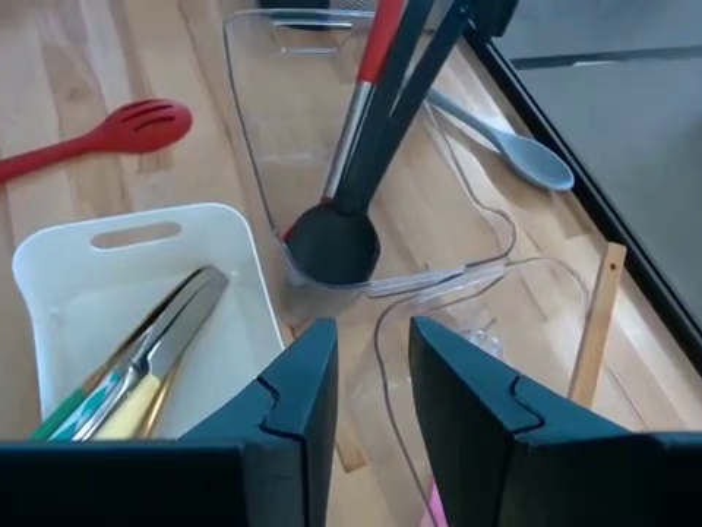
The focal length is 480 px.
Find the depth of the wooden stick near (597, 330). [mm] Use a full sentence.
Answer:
In this image, the depth of the wooden stick near (597, 330) is roughly 331 mm.
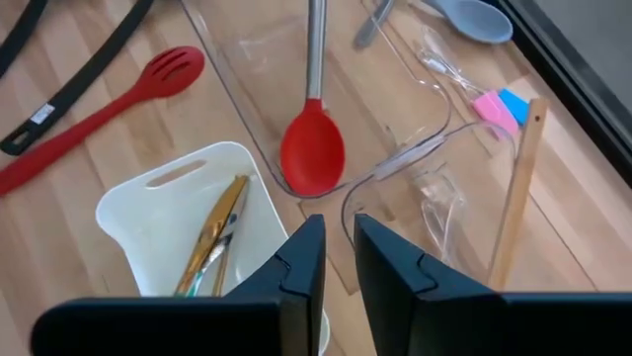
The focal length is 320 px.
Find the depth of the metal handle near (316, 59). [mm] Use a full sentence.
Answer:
In this image, the depth of the metal handle near (316, 59) is roughly 348 mm.
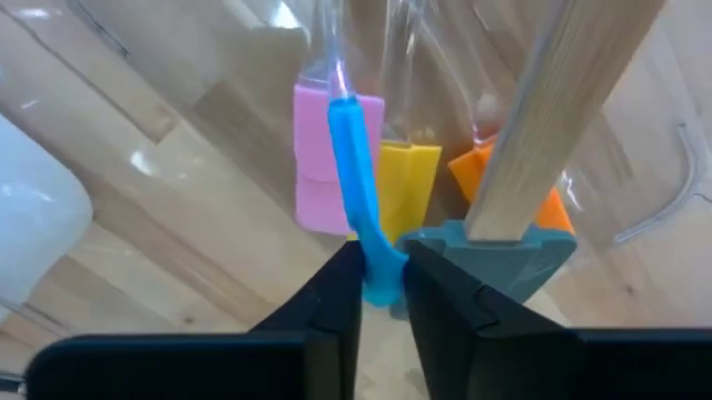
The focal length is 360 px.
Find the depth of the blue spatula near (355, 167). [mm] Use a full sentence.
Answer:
In this image, the depth of the blue spatula near (355, 167) is roughly 96 mm.
